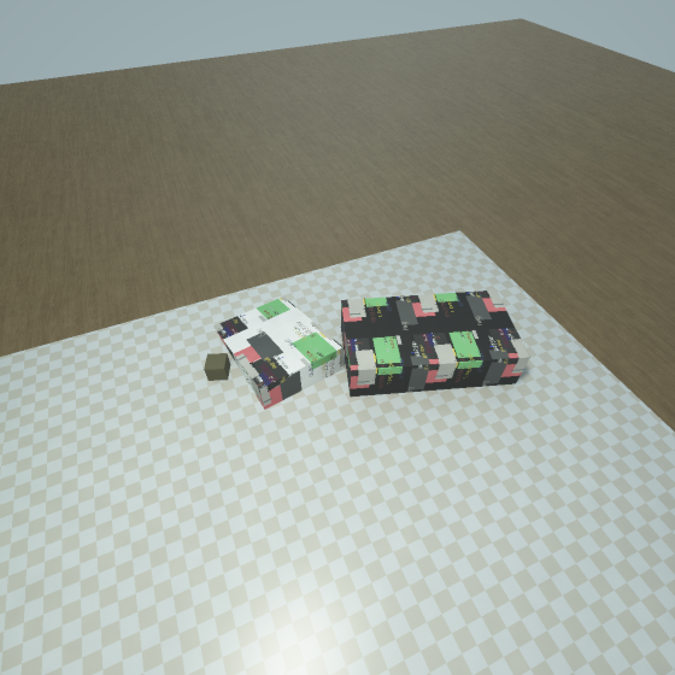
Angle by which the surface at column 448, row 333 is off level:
0°
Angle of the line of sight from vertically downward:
41°
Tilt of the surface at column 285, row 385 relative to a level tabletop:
90°
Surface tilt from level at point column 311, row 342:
15°
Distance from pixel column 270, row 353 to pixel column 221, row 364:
7.7 centimeters
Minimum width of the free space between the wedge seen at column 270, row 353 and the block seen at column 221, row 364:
0.9 centimeters
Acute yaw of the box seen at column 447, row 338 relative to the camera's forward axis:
85°
